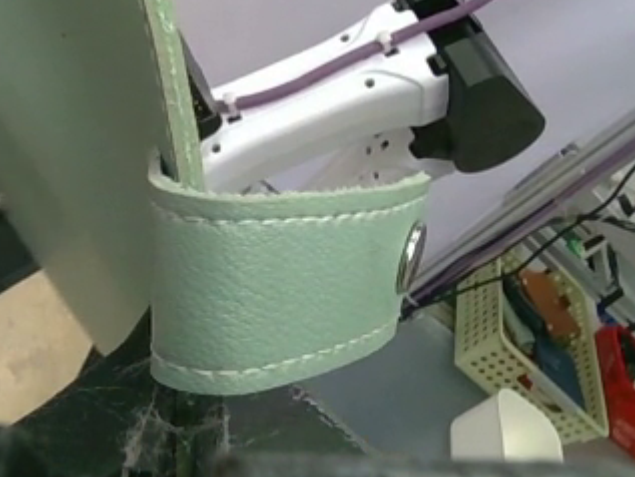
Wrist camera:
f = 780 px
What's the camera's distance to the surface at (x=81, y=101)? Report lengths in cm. It's 12.5 cm away.
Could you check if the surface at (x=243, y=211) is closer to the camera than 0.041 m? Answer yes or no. No.
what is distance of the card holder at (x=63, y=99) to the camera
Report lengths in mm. The card holder at (x=63, y=99) sits about 129 mm away.
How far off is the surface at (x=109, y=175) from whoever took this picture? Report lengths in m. Roughly 0.129 m.
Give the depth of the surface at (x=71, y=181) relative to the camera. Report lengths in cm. Roughly 13.8 cm.
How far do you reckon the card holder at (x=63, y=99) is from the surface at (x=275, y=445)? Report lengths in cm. Just about 10.8 cm.
